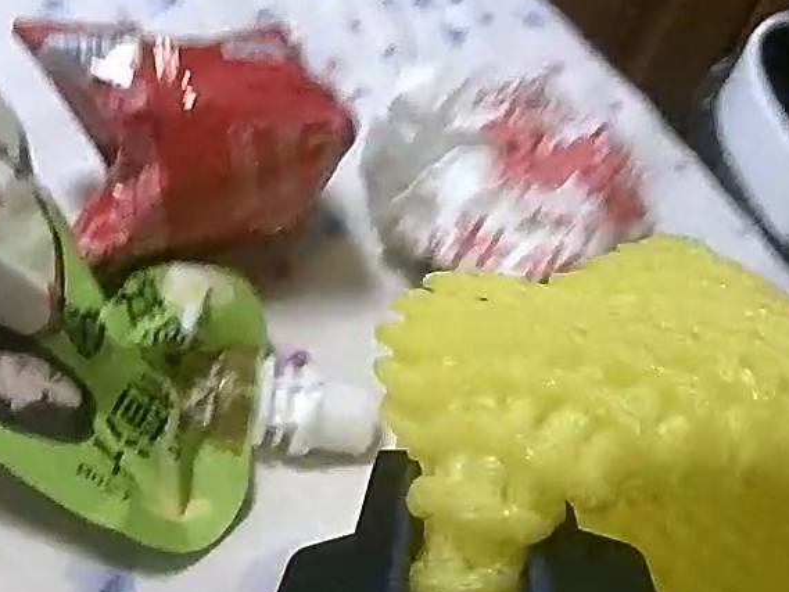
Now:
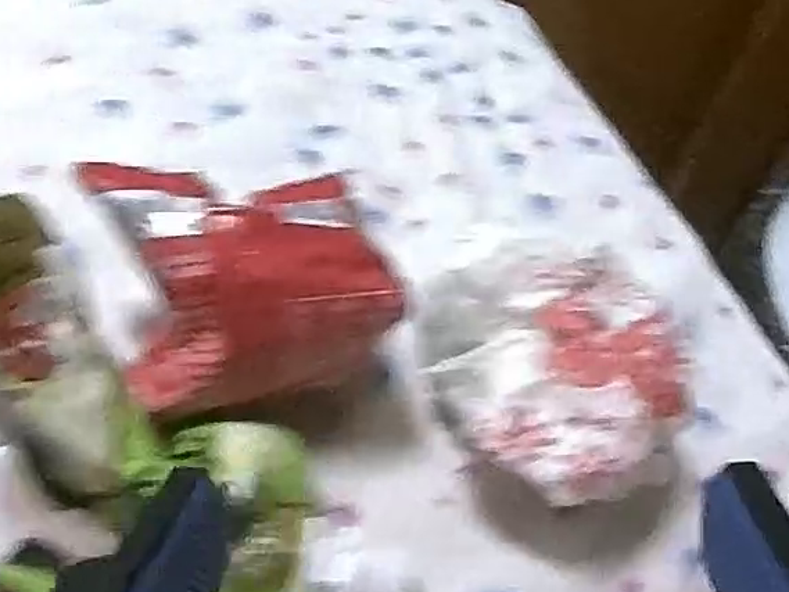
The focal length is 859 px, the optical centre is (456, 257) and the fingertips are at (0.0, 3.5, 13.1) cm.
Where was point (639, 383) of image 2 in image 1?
[591, 182]
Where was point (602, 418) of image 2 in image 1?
[556, 217]
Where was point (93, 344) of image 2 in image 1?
[36, 190]
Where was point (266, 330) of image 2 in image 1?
[209, 160]
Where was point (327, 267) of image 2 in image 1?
[268, 92]
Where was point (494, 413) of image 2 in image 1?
[445, 224]
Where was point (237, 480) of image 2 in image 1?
[181, 314]
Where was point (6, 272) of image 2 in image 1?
out of view
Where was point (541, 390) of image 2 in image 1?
[492, 197]
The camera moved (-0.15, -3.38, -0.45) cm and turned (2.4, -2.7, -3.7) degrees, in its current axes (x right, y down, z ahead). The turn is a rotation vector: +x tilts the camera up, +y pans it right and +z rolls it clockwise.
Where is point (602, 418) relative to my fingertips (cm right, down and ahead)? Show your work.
Same point in image 1: (556, 217)
Lens distortion: small
Corrected for the turn = (556, 217) rotated by (-2.4, 2.7, 3.7) degrees = (598, 261)
Shift in y = 261 - 418 = -157 px
Pixels from centre = 261 - 257 = 4 px
Depth = (focal length · move down - pixels from centre · move ahead) / shift = (859 · (-3.38) - 4 · (-0.45)) / (-157) = (-2903.42 - (-1.8)) / (-157) = -2901.62 / (-157) = 18.5 cm
Right of the camera = (x - centre x) · depth / focal length = (602 - 456) · 18.5 / 859 = 3.1 cm
Down from the camera = (y - centre y) · depth / focal length = (418 - 257) · 18.5 / 859 = 3.5 cm
Offset = (right, down, depth) - fingertips = (3.1, 3.5, 18.5) - (0.0, 3.5, 13.1) = (3.1, 0.0, 5.4) cm
Would closing now pinch that exact spot? no
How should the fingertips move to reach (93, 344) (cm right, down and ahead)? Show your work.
Same point in image 1: (36, 190)
Lens distortion: too large to triangulate
Depth by eye ≈ 18.4 cm
Right of the camera ≈ -8.3 cm
Down from the camera ≈ 2.0 cm
Offset = (right, down, depth) - fingertips = (-8.3, 2.0, 18.4) - (0.0, 3.5, 13.1) = (-8.3, -1.5, 5.3) cm
Would closing now pinch that exact spot? no
